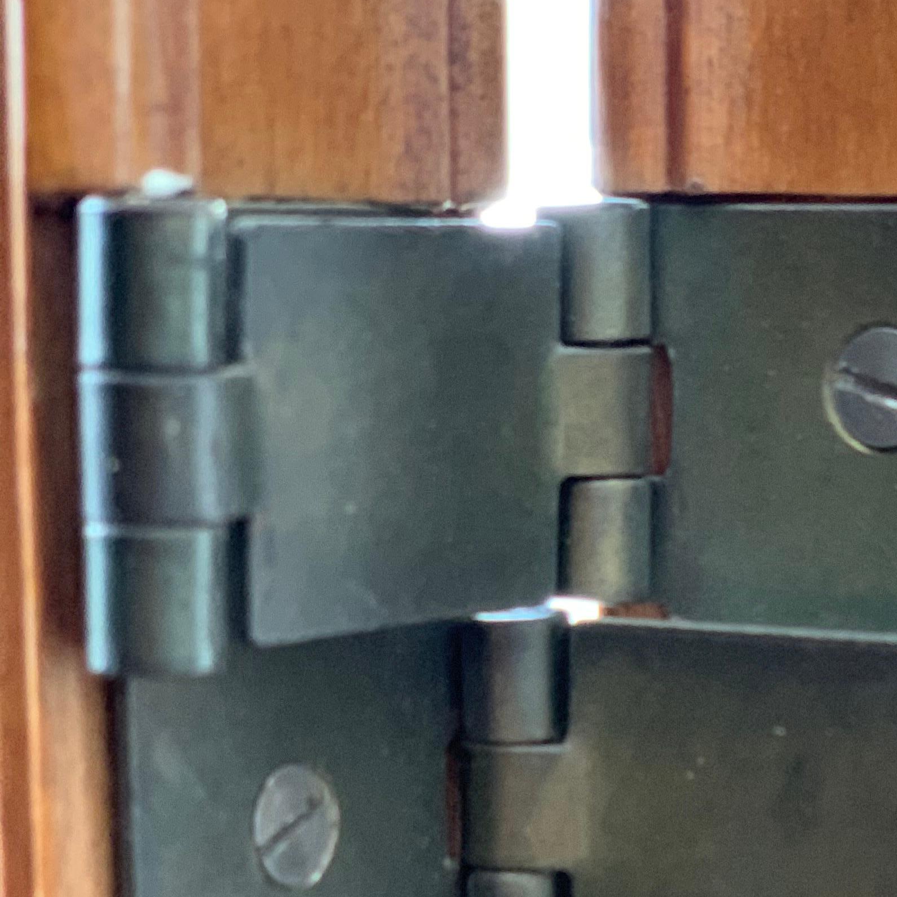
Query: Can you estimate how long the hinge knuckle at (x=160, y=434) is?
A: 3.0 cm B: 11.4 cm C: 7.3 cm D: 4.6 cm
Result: A
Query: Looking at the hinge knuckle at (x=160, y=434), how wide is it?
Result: 1.1 cm
